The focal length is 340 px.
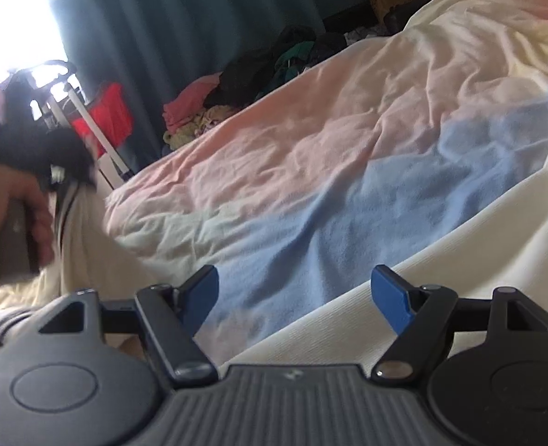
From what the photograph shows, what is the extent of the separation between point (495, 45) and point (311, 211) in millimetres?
369

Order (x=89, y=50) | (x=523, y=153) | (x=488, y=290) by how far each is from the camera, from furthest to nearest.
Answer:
(x=89, y=50) → (x=523, y=153) → (x=488, y=290)

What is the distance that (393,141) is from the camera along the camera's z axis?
340 mm

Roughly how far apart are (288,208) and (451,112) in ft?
0.69

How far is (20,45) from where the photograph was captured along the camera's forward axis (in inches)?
48.30

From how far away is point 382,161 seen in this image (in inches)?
12.65

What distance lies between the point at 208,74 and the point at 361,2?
34.36 inches

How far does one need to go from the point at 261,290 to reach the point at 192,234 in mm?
150

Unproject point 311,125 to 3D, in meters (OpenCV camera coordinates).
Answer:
(0.050, -0.130, 0.442)

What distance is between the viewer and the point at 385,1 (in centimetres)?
119.3

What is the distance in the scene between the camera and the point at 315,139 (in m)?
0.41

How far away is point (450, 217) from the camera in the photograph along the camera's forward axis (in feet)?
0.72

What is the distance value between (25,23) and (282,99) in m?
1.67

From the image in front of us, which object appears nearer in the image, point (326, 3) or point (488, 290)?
point (488, 290)

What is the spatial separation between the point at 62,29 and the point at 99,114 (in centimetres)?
59.6

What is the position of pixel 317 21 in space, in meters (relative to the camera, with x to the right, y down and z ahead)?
(0.199, -0.966, 1.438)

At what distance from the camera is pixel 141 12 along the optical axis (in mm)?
1246

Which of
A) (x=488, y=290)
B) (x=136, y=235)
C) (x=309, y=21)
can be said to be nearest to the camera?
(x=488, y=290)

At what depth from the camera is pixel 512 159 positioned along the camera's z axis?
22.9 centimetres

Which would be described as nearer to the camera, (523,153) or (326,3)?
(523,153)

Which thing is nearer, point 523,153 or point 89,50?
point 523,153

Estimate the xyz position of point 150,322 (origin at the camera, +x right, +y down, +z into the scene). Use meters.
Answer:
(-0.030, 0.024, 0.077)

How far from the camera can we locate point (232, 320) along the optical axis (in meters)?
0.24
